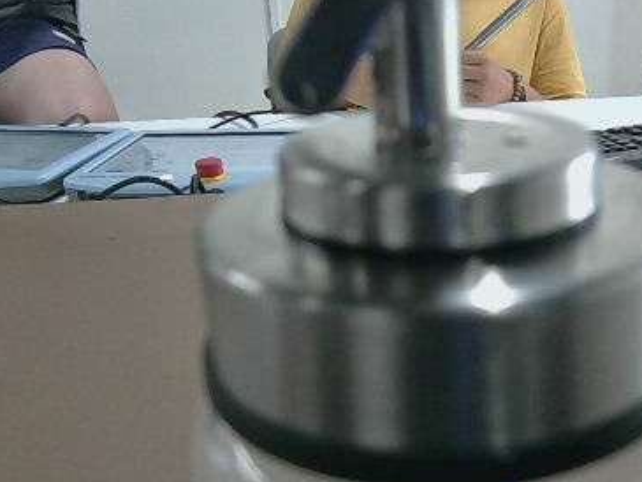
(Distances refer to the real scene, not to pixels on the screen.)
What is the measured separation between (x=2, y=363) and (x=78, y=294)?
74mm

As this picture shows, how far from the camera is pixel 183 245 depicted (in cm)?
53.1

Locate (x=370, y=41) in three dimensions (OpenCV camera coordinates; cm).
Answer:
(0.6, -2.5, 10.5)

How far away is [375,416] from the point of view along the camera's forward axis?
4.29 inches

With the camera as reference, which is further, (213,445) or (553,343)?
(213,445)

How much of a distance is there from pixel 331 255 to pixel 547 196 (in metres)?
0.032

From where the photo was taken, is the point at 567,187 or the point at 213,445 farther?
the point at 213,445

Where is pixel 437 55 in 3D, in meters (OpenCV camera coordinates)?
(0.016, -0.025, 0.109)

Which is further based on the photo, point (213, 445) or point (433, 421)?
point (213, 445)

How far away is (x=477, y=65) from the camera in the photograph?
4.029 ft

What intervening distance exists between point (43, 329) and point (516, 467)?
0.357m

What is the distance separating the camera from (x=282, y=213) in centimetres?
11.9

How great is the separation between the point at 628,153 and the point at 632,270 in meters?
0.802

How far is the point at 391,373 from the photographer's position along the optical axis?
10.6 centimetres

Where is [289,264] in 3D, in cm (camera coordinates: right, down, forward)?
(-0.4, 0.3, 11.1)

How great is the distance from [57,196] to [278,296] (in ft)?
2.985

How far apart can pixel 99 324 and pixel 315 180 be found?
0.346 metres

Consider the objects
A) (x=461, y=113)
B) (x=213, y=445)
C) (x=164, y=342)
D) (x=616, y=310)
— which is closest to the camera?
(x=461, y=113)

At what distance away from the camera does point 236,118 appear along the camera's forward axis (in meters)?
1.208

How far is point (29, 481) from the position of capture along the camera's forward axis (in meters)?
0.318

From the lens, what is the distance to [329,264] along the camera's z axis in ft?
0.361

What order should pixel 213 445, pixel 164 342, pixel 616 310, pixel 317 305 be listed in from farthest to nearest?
pixel 164 342 > pixel 213 445 > pixel 616 310 > pixel 317 305

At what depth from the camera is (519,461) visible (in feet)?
0.402
